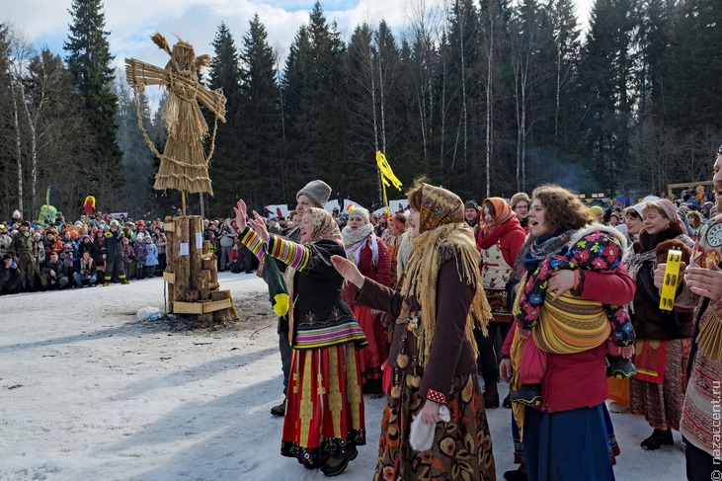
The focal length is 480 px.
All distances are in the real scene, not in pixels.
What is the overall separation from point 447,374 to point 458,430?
1.23 ft

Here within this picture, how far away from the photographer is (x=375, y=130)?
26.9m

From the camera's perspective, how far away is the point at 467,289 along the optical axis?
235 cm

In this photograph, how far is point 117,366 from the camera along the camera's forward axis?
619 cm

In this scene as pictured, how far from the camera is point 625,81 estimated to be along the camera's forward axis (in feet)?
107

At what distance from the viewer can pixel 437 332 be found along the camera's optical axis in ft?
7.57

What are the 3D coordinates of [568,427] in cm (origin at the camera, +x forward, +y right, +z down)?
(242, 105, 95)

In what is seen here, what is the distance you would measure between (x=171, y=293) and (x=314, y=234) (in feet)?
20.1

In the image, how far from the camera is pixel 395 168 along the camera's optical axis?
29.0 metres

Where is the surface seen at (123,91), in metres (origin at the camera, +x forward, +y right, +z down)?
(57.00, -28.24, -17.77)

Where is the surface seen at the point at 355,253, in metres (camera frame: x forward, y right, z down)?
(5.14, -0.06, 0.14)

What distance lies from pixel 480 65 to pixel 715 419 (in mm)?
28299

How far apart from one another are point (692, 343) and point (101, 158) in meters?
35.1

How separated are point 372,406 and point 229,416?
1382mm

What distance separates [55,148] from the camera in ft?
84.4

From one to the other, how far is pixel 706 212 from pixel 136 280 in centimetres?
1666

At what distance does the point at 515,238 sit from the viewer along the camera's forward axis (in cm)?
441

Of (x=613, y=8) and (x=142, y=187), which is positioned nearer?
(x=613, y=8)

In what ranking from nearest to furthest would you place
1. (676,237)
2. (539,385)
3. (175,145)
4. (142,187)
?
(539,385) → (676,237) → (175,145) → (142,187)

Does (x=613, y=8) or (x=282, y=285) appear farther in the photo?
(x=613, y=8)

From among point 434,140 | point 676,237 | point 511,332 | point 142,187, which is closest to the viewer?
point 511,332

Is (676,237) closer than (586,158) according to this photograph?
Yes

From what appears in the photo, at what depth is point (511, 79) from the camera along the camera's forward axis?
30297 mm
